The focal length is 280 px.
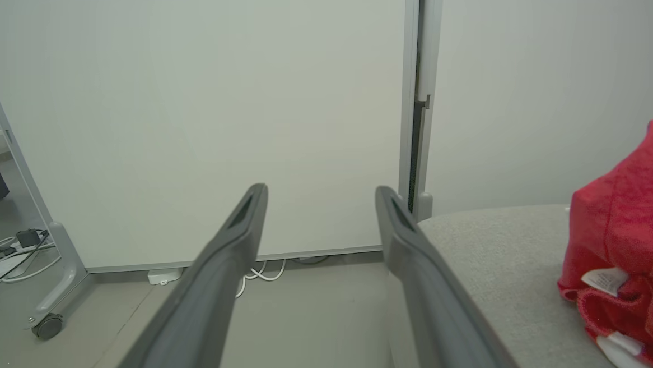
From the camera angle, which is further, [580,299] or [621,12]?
[621,12]

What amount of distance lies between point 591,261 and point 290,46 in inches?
23.41

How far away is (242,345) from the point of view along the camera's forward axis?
640 millimetres

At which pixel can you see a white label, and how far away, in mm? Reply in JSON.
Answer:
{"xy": [603, 279], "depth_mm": 218}

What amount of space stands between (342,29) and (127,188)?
665 mm

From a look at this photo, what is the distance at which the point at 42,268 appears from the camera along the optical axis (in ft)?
3.08

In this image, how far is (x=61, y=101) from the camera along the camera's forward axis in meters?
0.61

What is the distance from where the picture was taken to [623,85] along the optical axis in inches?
24.92

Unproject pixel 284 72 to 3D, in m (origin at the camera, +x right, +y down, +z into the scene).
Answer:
(-0.094, -0.251, 0.606)

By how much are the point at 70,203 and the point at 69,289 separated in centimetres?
25.1

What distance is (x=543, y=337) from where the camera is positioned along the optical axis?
0.24 meters

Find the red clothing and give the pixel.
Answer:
(634, 215)

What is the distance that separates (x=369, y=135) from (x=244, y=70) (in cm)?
32.6

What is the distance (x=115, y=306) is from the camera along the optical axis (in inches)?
30.03

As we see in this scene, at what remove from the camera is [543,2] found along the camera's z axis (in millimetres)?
557

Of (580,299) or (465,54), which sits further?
(465,54)

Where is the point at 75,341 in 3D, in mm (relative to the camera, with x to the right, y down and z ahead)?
(-641, 403, 661)

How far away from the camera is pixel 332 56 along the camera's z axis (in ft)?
1.96

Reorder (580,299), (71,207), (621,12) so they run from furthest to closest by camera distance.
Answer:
(71,207)
(621,12)
(580,299)
